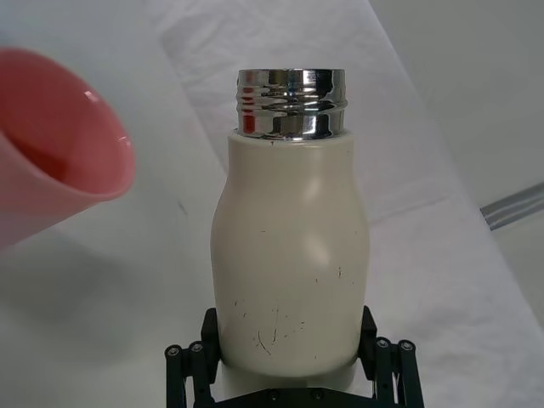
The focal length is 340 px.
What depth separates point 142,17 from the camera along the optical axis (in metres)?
0.500

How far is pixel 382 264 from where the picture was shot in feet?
1.718

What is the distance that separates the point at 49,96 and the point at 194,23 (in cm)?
50.2

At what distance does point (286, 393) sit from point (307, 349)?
0.058ft

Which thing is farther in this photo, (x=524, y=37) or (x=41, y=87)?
(x=524, y=37)

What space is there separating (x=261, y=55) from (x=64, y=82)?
0.452m

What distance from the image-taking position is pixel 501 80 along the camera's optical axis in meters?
0.680

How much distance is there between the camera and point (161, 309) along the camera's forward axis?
10.11 inches

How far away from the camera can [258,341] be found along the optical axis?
0.433ft

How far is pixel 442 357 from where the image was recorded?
1.683 feet

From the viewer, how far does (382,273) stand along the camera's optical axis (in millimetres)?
525

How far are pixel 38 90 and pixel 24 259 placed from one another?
0.307ft

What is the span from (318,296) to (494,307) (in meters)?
0.495

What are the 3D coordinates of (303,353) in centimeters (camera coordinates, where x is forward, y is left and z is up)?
(13.2, -1.1, -5.7)

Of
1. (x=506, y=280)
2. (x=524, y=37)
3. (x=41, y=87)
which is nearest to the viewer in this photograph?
(x=41, y=87)

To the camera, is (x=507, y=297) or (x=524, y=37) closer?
(x=507, y=297)

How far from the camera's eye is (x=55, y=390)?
0.165m

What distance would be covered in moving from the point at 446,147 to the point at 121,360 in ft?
1.603

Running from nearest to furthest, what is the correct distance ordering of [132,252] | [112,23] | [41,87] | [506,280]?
[41,87] → [132,252] → [112,23] → [506,280]

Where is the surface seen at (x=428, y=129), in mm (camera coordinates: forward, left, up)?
(493, -228, 118)

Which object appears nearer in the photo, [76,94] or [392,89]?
[76,94]

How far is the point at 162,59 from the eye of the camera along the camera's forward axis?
496mm

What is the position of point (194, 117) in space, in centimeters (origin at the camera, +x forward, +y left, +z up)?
(50.3, 12.2, 13.8)
